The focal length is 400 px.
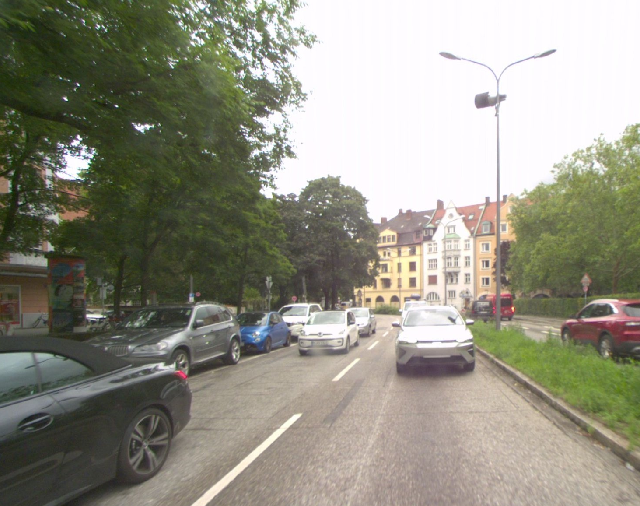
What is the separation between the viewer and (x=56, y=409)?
3.45 m

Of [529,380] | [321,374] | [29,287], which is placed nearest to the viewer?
[529,380]

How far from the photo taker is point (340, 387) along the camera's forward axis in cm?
814

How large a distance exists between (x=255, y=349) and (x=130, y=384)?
9.84m

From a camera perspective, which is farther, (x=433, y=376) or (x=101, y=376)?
(x=433, y=376)

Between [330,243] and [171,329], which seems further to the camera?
[330,243]

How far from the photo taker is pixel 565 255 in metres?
30.9

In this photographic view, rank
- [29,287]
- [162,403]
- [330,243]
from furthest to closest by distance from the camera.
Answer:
[330,243]
[29,287]
[162,403]

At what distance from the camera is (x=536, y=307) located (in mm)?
39072

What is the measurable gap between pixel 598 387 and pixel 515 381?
159cm

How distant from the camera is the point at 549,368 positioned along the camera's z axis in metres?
6.95

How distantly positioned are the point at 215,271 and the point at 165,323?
396 inches

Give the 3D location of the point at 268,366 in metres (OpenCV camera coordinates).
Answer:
(-1.38, 3.31, 11.93)

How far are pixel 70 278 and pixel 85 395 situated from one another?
20549 mm

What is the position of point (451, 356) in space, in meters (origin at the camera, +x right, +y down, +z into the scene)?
(2.83, 2.19, 7.96)

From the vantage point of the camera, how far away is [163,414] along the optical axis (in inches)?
167

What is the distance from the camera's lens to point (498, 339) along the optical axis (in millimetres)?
12067

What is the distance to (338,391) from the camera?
7659 millimetres

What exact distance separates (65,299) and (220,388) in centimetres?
1579

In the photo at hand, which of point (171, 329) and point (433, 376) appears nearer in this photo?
point (433, 376)

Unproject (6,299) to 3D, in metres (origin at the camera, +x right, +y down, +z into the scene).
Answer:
(-21.99, 3.78, 35.14)

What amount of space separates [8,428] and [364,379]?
6486 millimetres

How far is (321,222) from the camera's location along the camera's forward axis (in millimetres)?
45075
